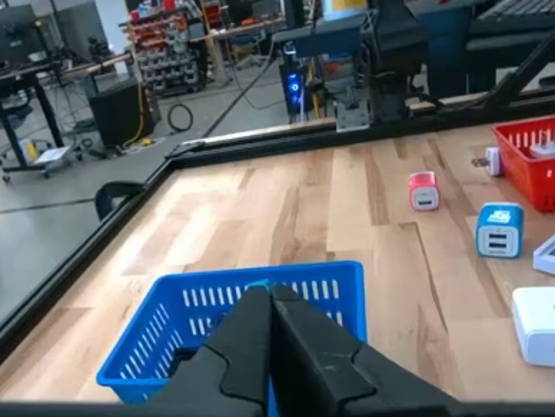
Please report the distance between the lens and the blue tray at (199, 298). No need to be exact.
Depth: 35 cm.
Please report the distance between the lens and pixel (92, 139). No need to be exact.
Depth: 439 cm.
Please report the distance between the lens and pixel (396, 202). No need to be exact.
Depth: 52 cm.
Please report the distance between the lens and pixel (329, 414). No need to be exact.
Depth: 6 cm.
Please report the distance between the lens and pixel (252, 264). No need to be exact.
Depth: 46 cm.
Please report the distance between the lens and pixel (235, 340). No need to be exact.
Depth: 7 cm.
